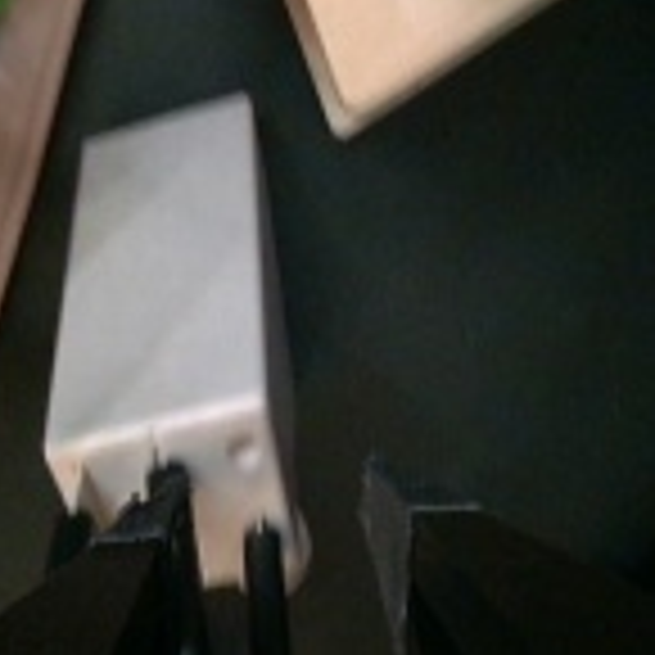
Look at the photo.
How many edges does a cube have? Twelve edges
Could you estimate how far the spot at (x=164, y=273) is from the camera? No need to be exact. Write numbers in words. two hundred forty millimetres
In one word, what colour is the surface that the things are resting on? Black
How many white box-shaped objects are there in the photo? There is one white box-shaped object.
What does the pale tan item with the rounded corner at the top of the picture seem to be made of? It looks like it is made of light-coloured wood.
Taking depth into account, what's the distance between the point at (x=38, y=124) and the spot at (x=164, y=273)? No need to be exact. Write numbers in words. one hundred eighteen millimetres
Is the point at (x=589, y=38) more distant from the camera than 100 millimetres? yes
